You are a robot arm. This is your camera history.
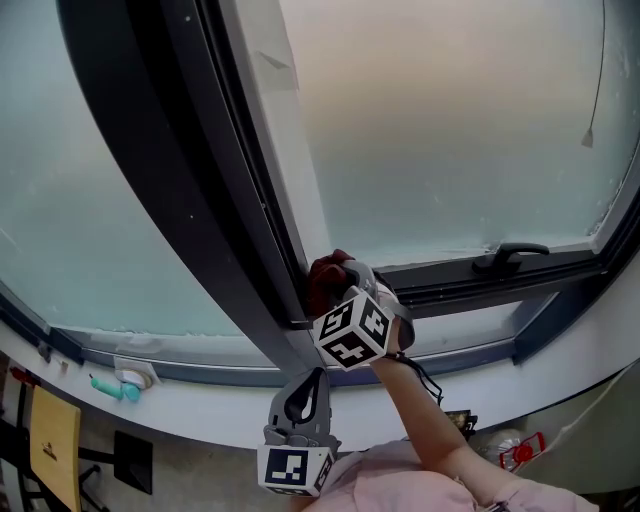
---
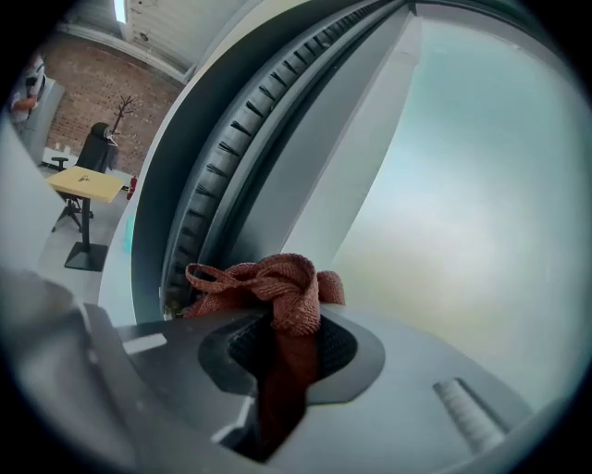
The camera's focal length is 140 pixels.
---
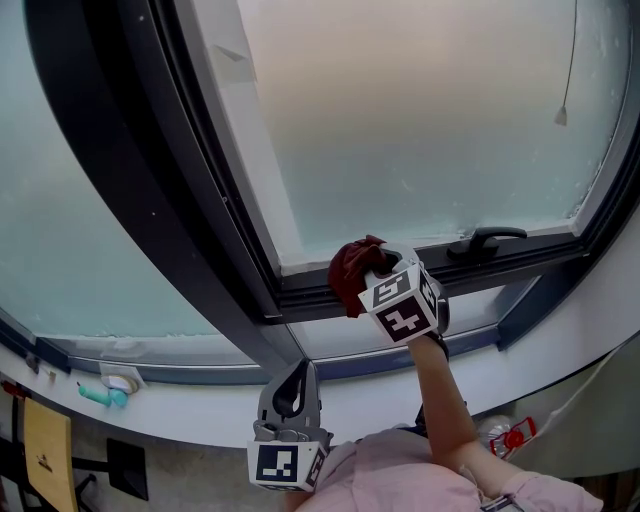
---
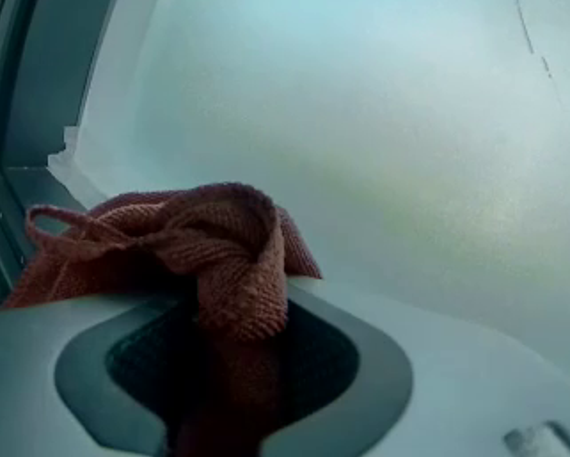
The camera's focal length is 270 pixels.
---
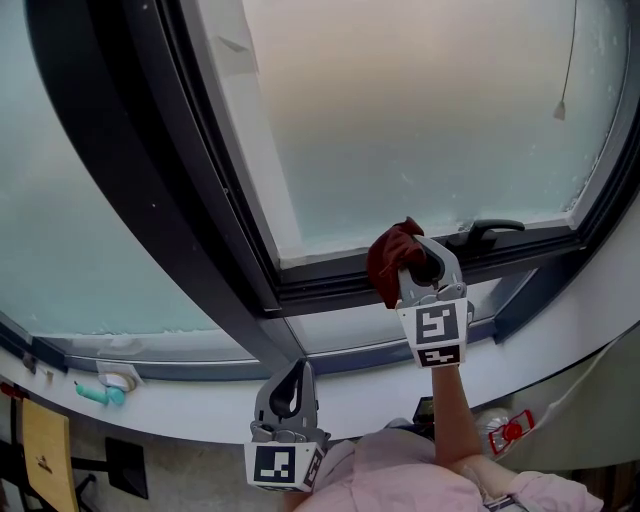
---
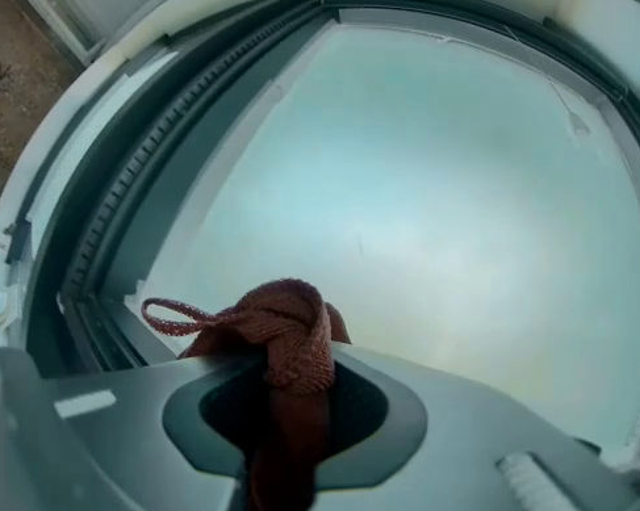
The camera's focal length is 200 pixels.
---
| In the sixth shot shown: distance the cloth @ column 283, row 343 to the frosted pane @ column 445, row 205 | 0.180 metres |
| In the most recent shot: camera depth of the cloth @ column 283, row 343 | 0.076 metres |
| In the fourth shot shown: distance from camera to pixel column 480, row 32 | 0.069 metres |
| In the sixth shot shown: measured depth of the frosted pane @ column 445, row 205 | 0.169 metres |
